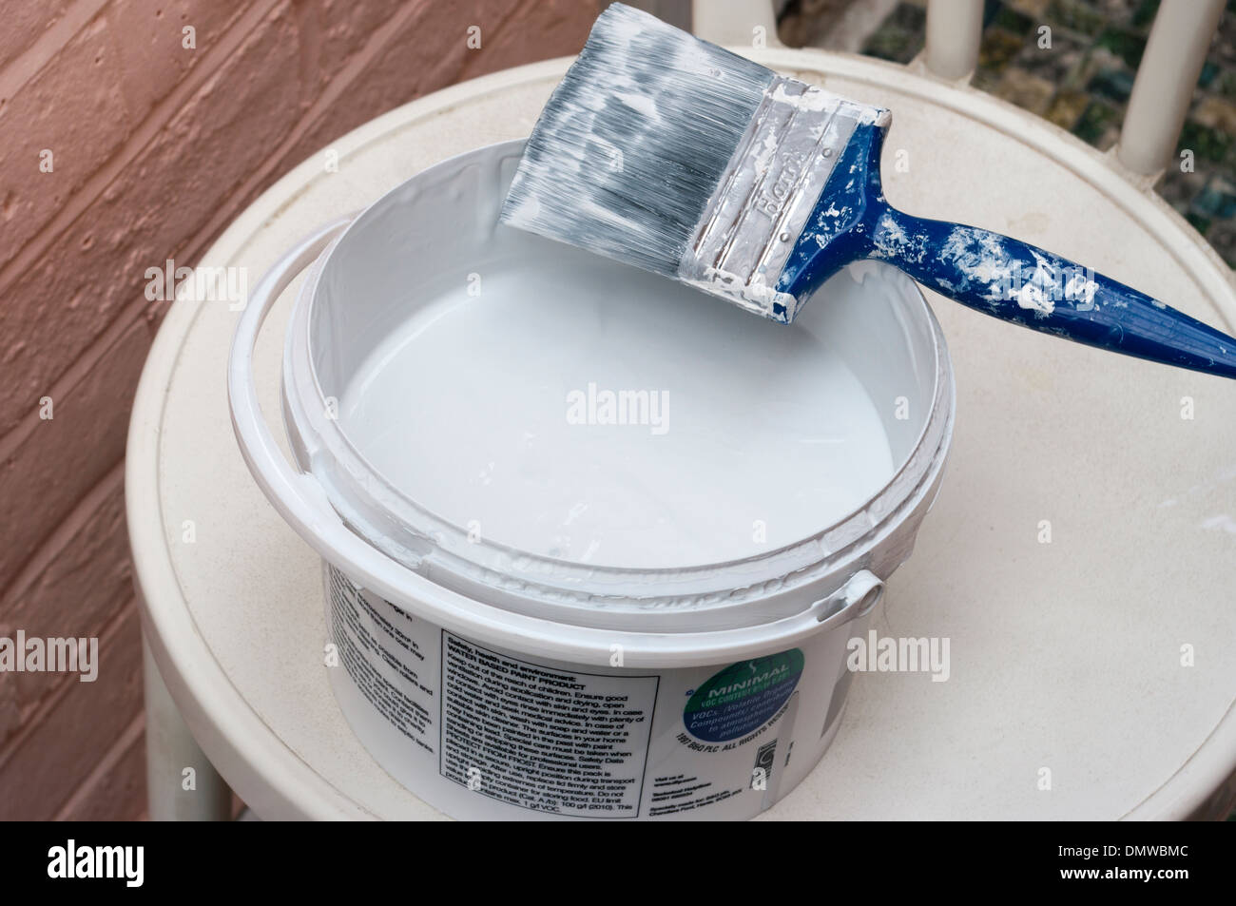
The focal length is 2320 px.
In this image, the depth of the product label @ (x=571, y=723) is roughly 702 millimetres.
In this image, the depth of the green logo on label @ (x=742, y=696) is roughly 710 millimetres.
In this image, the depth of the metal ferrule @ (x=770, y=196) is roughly 749 millimetres.
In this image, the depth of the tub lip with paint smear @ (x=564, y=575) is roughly 662 millimetres.
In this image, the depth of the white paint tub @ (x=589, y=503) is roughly 749 millimetres.
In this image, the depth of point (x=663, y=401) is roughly 785 millimetres.
